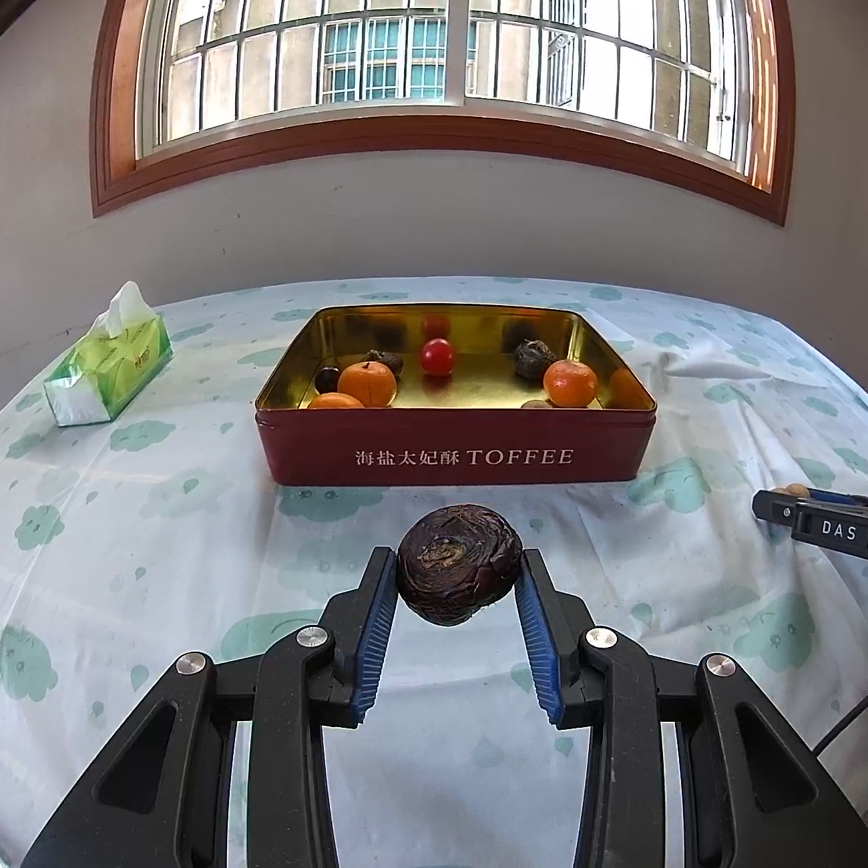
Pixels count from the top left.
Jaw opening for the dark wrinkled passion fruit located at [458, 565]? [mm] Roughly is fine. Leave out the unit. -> 37
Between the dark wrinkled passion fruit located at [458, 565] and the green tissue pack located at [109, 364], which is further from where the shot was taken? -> green tissue pack
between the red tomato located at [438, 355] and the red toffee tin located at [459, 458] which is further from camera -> red tomato
